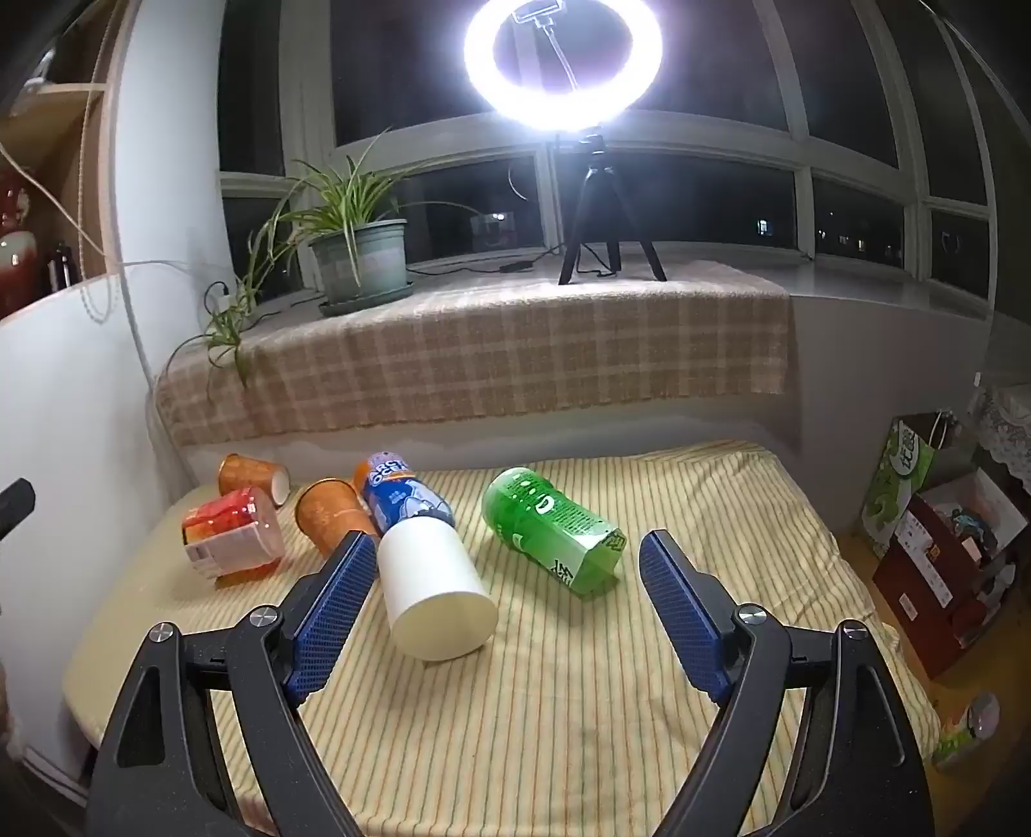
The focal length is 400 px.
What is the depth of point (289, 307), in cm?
76.6
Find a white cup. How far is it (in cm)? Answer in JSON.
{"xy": [442, 614], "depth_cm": 22.7}
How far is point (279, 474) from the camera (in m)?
0.44
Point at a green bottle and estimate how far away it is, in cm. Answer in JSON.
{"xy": [531, 516], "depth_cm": 30.5}
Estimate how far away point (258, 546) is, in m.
0.31
